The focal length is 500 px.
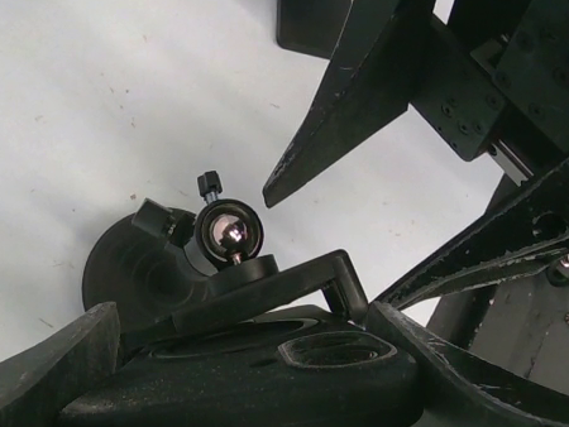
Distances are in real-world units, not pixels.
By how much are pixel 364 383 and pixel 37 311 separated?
286 millimetres

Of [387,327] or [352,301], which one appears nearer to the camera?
[387,327]

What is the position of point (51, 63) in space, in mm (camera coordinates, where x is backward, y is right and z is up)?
(-363, -174, 112)

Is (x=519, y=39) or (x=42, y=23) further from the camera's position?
(x=42, y=23)

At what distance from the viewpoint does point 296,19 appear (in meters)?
0.442

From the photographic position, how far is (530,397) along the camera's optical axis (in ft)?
0.248

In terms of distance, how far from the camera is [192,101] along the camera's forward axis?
0.395 metres

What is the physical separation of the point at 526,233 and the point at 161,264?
24.5 centimetres

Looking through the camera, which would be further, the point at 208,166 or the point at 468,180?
the point at 468,180

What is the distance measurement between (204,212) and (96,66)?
24.5 centimetres

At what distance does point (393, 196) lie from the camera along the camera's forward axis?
17.34 inches

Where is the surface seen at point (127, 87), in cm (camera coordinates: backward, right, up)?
(-37.9, -12.1, 9.7)

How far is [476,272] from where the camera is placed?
173 millimetres

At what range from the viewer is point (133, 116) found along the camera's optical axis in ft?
1.229

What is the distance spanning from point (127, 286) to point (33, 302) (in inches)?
2.44

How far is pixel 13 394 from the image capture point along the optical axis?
76 mm

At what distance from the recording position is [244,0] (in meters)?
0.440

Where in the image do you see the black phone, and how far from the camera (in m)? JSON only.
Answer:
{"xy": [235, 399], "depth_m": 0.087}
